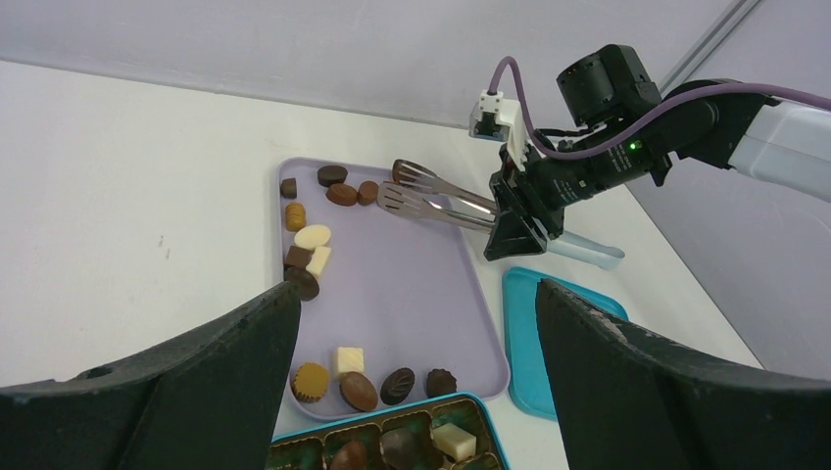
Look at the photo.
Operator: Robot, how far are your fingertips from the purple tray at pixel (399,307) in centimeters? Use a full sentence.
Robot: The purple tray is located 29.3 cm from the end effector's fingertips.
